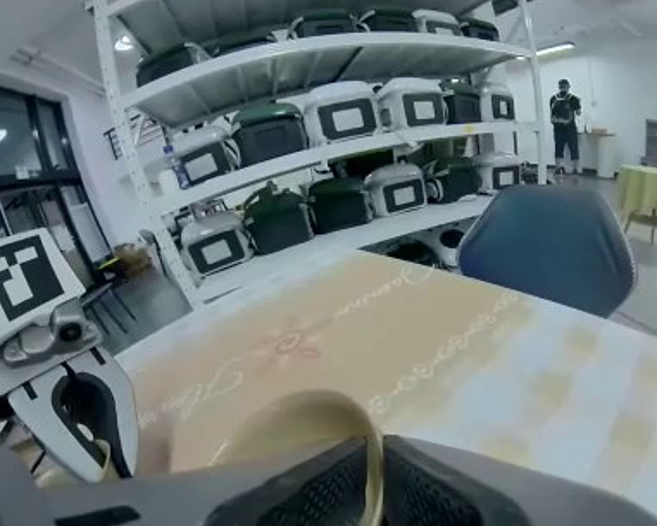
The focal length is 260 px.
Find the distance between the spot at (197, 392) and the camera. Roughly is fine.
28 centimetres, roughly.
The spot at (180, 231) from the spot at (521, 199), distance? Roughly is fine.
The distance is about 135 centimetres.
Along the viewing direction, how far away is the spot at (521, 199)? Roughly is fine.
57 centimetres, roughly.
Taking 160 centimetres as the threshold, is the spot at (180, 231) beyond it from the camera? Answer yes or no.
no
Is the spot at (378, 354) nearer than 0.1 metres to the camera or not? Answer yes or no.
no
